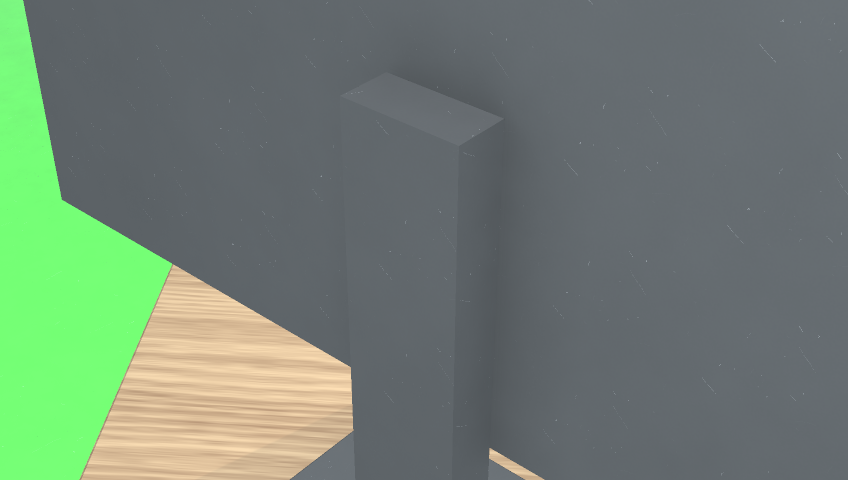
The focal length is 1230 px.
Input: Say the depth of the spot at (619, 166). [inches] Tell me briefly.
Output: Approximately 15.9 in.
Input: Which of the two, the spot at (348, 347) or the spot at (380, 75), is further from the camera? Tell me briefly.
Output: The spot at (348, 347).
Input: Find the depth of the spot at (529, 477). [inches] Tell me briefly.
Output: Approximately 26.4 in.
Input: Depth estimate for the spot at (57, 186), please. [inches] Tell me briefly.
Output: Estimated at 81.9 in.
